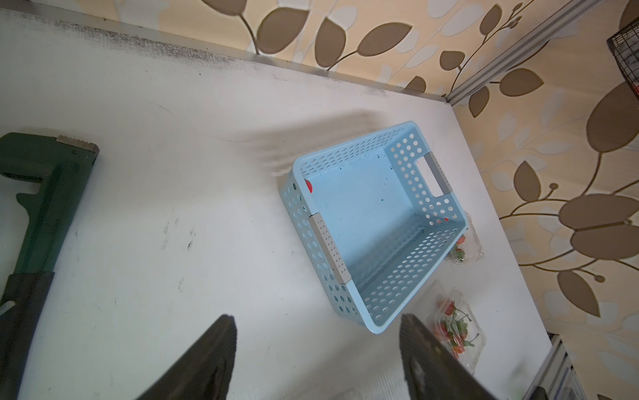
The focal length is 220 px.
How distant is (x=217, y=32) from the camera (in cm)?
35.6

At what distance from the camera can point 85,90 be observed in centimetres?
25.1

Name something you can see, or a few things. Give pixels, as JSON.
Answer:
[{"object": "blue basket", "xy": [305, 221]}]

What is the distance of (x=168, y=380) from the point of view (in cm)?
6.2

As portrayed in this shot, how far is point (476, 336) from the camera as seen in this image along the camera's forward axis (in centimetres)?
40.9

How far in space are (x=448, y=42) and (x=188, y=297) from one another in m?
0.70

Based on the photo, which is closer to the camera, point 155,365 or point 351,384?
point 155,365

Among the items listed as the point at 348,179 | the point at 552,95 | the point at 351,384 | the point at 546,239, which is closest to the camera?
the point at 351,384

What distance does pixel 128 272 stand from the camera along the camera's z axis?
0.728ft

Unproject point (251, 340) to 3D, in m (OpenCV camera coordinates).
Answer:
(-0.077, 0.153, 0.255)

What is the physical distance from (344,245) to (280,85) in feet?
0.93

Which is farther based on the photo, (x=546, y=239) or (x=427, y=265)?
(x=546, y=239)

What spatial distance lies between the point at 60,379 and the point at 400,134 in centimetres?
50.6

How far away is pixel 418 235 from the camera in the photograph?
451 mm

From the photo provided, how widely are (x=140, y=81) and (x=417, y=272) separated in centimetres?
44.7

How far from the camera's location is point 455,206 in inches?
16.03

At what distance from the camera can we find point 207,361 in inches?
2.82

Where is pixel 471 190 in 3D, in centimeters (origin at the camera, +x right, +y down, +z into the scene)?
(42.2, -2.0, 61.5)
